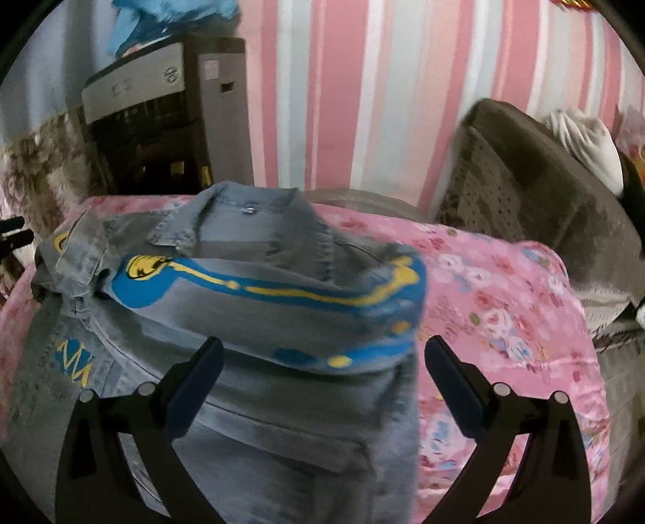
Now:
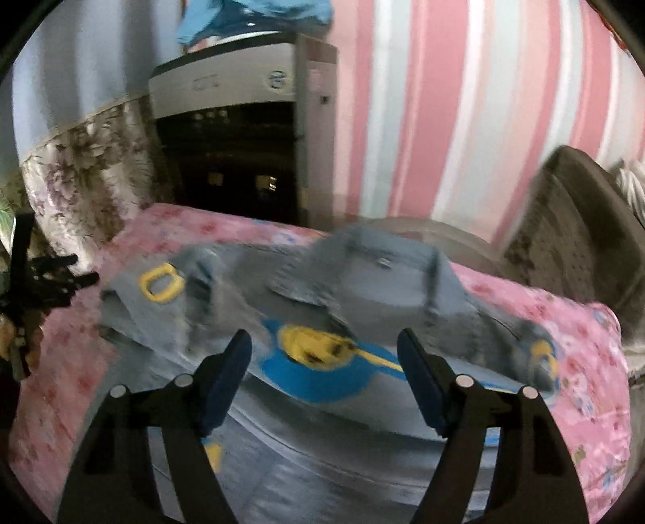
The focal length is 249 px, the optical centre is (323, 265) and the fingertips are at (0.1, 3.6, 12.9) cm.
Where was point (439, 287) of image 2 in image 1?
[286, 220]
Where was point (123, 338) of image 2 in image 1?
[46, 293]
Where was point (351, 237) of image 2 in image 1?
[217, 192]
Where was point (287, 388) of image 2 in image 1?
[123, 298]
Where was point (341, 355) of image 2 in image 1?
[159, 268]
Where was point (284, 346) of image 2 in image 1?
[129, 269]
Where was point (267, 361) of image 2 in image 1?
[115, 281]
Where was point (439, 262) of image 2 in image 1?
[292, 199]
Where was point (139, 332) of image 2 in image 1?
[52, 280]
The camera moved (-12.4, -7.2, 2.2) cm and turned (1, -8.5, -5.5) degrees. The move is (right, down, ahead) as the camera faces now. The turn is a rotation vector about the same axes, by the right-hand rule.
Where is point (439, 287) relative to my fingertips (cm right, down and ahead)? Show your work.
Match in image 1: (286, 220)
Lens distortion: too large to triangulate
Estimated depth ≈ 25.6 cm
Right of the camera ≈ 13.0 cm
Down from the camera ≈ 2.4 cm
From the fingertips = (right, down, depth) − fingertips = (13.0, 2.4, 25.6) − (0.1, 3.6, 12.9) = (12.9, -1.2, 12.7) cm
Is that point where the fingertips would close? no
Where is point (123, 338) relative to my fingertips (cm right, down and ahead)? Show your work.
Match in image 1: (46, 293)
Lens distortion: too large to triangulate
Estimated depth ≈ 18.2 cm
Right of the camera ≈ -20.1 cm
Down from the camera ≈ 7.3 cm
From the fingertips = (right, down, depth) − fingertips = (-20.1, 7.3, 18.2) − (0.1, 3.6, 12.9) = (-20.2, 3.7, 5.3) cm
Is that point where the fingertips would close? no
